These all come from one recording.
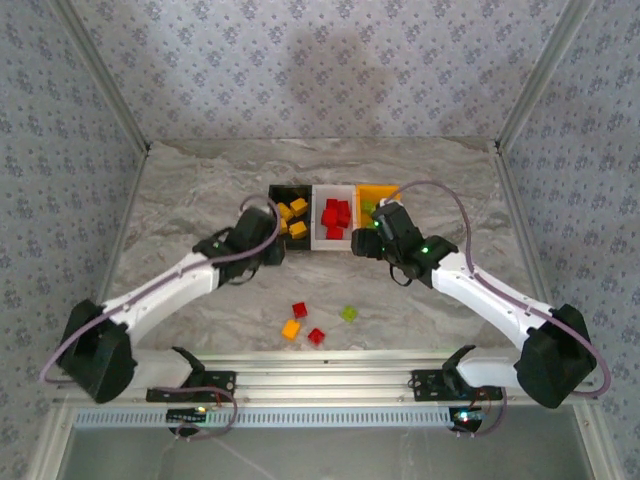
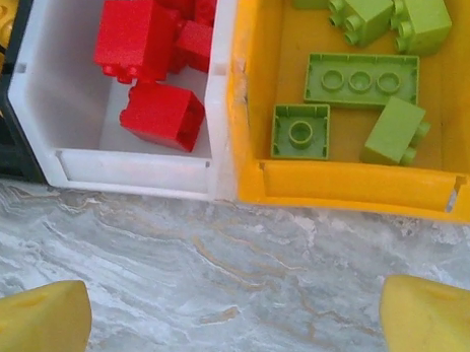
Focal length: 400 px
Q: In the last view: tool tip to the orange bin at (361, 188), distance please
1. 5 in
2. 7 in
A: 1
